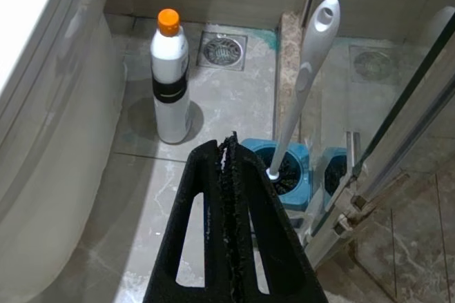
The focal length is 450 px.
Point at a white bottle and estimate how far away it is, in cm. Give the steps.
Position in the image: (170, 41)
Edges: (152, 76), (187, 75)
Size in pixels = sqrt((187 - 152)**2 + (76 - 75)**2) = 35 px
Real size ~ 5.4 cm
Distance from the camera = focal length * real size / size in pixels = 450 * 5.4 / 35 = 69.4 cm
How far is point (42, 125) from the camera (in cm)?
43.4
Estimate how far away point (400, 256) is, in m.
0.69
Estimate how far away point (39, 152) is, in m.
0.45
